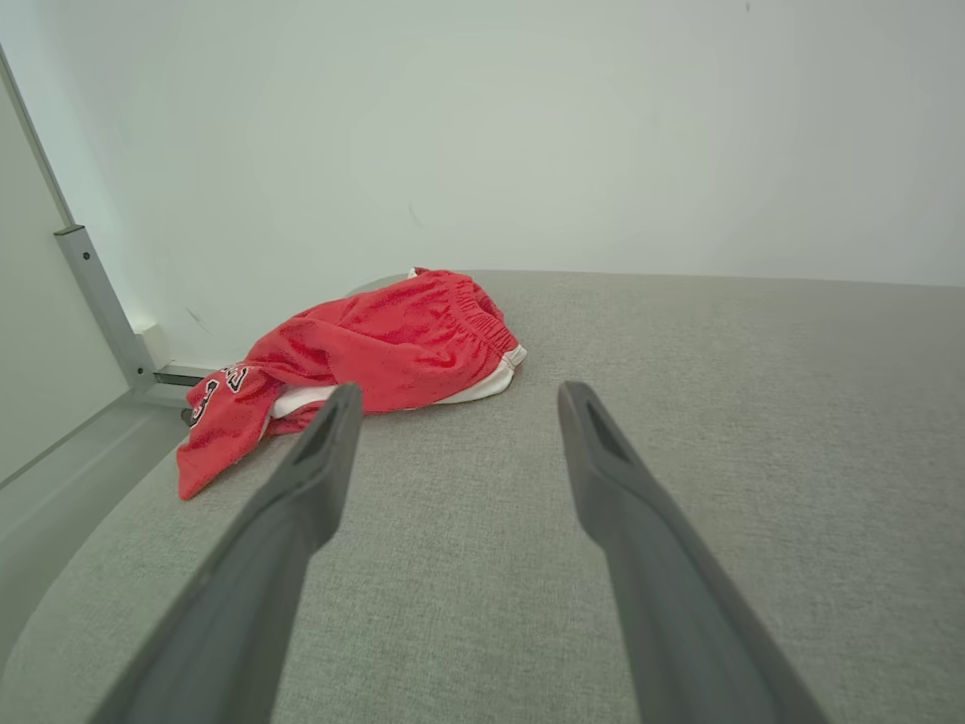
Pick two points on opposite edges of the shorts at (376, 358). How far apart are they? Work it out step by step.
Real size ≈ 20.9 cm
Endpoints: (192, 421), (503, 315)
Size in the image = √((503 - 192)² + (421 - 315)²) = 329 px
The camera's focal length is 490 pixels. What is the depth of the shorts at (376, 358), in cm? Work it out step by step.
Distance from the camera = focal length · real size / size in the image = 490 · 20.9 / 329 = 31.1 cm
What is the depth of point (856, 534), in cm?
22.0
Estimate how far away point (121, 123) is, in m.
0.74
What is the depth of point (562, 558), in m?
0.23
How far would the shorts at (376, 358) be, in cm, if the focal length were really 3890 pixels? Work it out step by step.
Distance from the camera = focal length · real size / size in the image = 3890 · 20.9 / 329 = 247.1 cm
